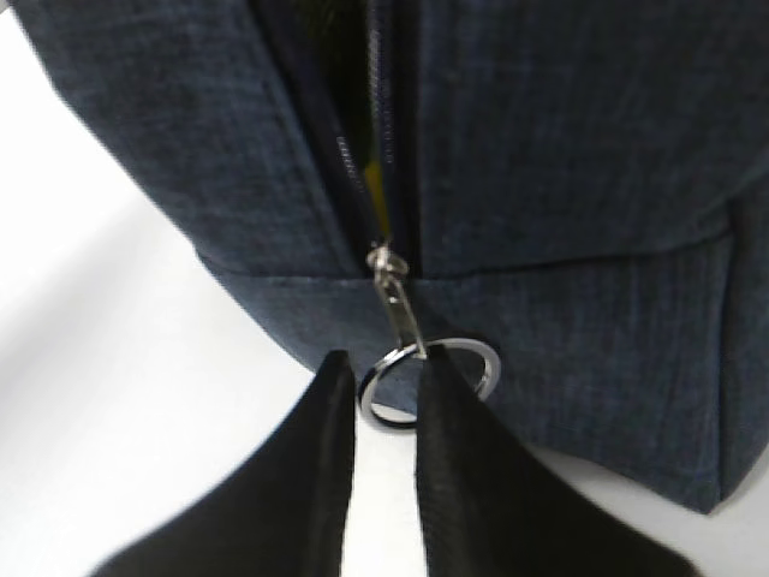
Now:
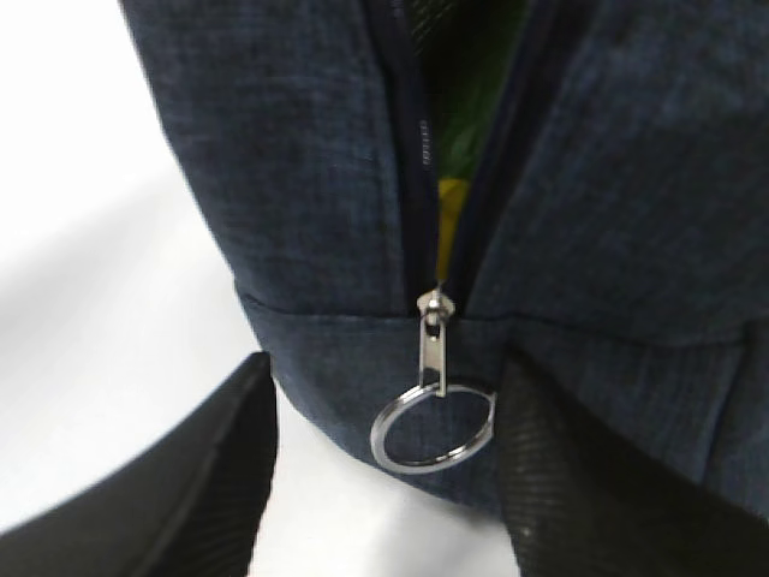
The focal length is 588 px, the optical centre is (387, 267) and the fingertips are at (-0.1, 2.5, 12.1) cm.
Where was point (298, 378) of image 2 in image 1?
[286, 336]
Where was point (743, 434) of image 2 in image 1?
[750, 322]
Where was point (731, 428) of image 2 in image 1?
[738, 320]
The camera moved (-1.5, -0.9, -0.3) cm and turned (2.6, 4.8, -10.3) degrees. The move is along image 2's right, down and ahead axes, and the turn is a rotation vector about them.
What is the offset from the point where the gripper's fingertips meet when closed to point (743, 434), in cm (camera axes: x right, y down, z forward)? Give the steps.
In image 1: (750, 322)
Lens distortion: small
Corrected for the turn = (750, 322) rotated by (-2.6, -4.8, 10.3) degrees = (671, 403)
Shift in x = 671 - 743 = -72 px
Pixels from centre = 671 - 387 = 284 px
Depth = (focal length × move right - pixels from centre × move ahead) / shift = (588 × (-1.5) - 284 × (-0.3)) / (-72) = (-882 - (-85.2)) / (-72) = -796.8 / (-72) = 11.1 cm
Right of the camera = (x - centre x) × depth / focal length = (743 - 387) × 11.1 / 588 = 6.7 cm
Down from the camera = (y - centre y) × depth / focal length = (434 - 267) × 11.1 / 588 = 3.2 cm
Offset = (right, down, depth) - fingertips = (6.7, 3.2, 11.1) - (-0.1, 2.5, 12.1) = (6.8, 0.7, -1.0) cm
Would closing now pinch that exact spot? no
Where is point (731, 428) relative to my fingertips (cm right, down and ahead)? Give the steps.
In image 1: (738, 320)
Lens distortion: small
Corrected for the turn = (738, 320) rotated by (-2.6, -4.8, 10.3) degrees = (660, 399)
Shift in x = 660 - 731 = -71 px
Pixels from centre = 660 - 387 = 273 px
Depth = (focal length × move right - pixels from centre × move ahead) / shift = (588 × (-1.5) - 273 × (-0.3)) / (-71) = (-882 - (-81.9)) / (-71) = -800.1 / (-71) = 11.3 cm
Right of the camera = (x - centre x) × depth / focal length = (731 - 387) × 11.3 / 588 = 6.6 cm
Down from the camera = (y - centre y) × depth / focal length = (428 - 267) × 11.3 / 588 = 3.1 cm
Offset = (right, down, depth) - fingertips = (6.6, 3.1, 11.3) - (-0.1, 2.5, 12.1) = (6.7, 0.6, -0.8) cm
Would closing now pinch that exact spot? no
